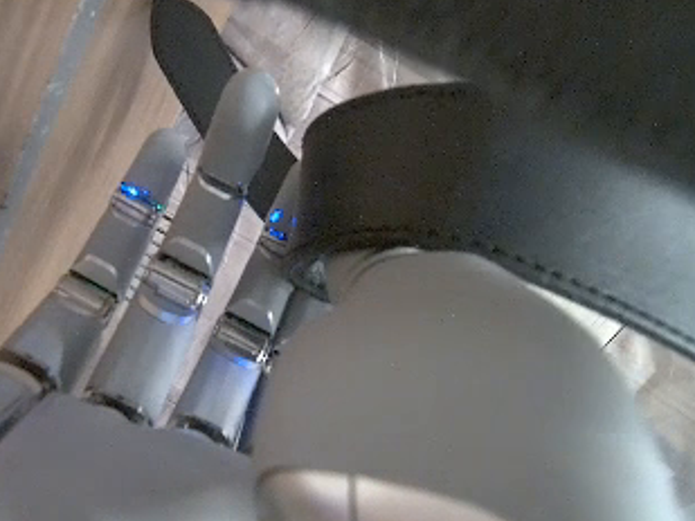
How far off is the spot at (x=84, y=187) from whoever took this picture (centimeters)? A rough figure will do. 27 cm.
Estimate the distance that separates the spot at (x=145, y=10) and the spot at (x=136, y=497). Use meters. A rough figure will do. 0.23 m.
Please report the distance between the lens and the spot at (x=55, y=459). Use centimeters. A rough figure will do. 5 cm.
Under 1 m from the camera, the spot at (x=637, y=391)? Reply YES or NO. YES.
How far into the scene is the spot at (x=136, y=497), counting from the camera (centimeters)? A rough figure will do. 6 cm.
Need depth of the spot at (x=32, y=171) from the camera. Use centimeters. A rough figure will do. 19 cm.
